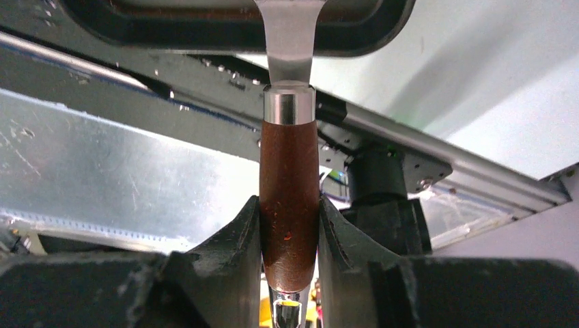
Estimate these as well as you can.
1. teleop here, will the brown wooden handle seen at (288,165) fit between the pads at 5.2 centimetres open? Yes or no?
Yes
2. What's the camera's distance to the brown wooden handle seen at (288,165), in cm? Roughly is fine. Spell it out.
Twelve centimetres
